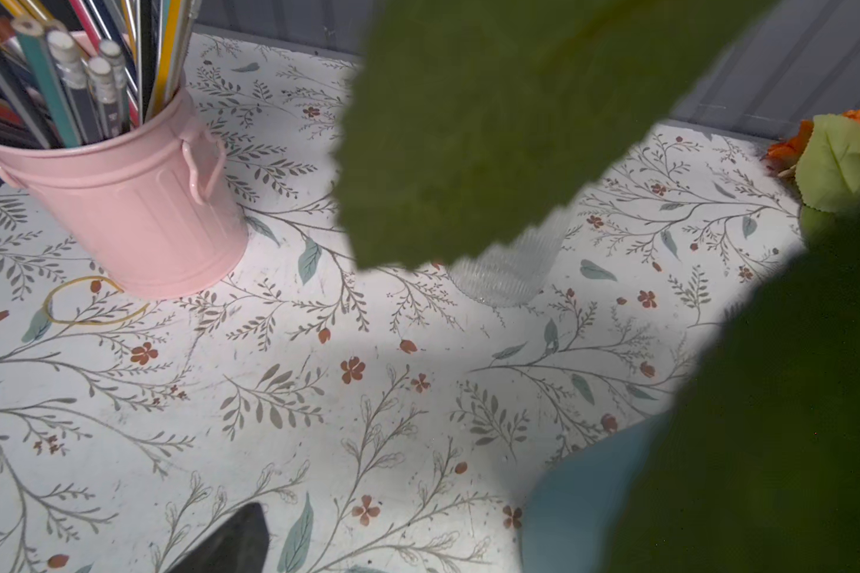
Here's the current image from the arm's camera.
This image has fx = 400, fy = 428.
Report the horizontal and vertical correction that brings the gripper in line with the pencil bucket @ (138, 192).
To aim the arm at the pencil bucket, jog it 16.4 centimetres to the left and 4.2 centimetres up.
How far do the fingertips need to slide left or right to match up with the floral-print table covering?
The side-to-side move that centers the gripper on the floral-print table covering is 5.6 centimetres to the left.
